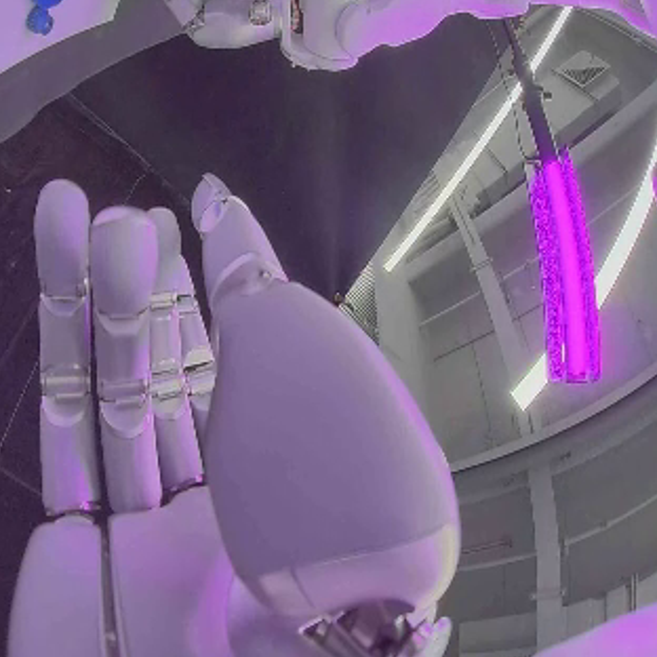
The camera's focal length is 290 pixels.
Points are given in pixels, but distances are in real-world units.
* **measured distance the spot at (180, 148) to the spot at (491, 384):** 2.79 m
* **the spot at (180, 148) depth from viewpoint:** 0.87 m
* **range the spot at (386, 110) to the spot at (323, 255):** 0.62 m
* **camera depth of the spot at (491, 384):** 2.48 m
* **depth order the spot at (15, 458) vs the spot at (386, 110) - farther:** the spot at (386, 110)
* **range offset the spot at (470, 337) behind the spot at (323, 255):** 1.34 m
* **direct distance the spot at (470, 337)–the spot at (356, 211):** 1.98 m
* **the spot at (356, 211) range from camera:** 1.33 m
